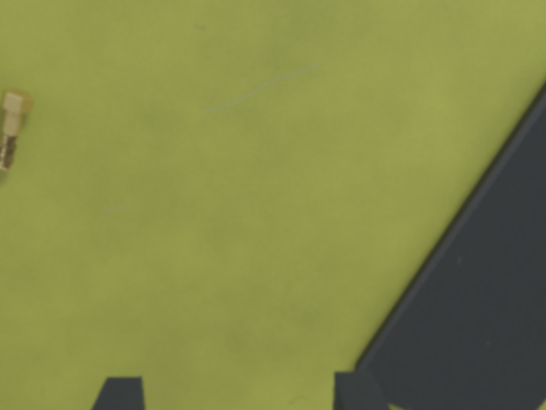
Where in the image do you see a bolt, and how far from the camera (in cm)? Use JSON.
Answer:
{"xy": [11, 124], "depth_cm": 21.8}

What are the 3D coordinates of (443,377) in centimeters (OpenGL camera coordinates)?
(6.9, -7.0, -25.8)

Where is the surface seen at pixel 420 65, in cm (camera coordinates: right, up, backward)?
(4.9, 4.6, -22.3)

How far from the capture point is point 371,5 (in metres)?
0.216

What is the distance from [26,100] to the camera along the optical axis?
8.47 inches

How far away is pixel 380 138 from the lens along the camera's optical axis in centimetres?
23.1

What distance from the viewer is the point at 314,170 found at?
23.5cm

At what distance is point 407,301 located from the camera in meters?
0.246

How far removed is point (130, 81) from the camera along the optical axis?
0.222m

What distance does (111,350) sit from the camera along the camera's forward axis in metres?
0.260

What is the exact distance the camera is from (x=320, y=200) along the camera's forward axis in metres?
0.239

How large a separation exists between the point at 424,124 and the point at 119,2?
0.363ft
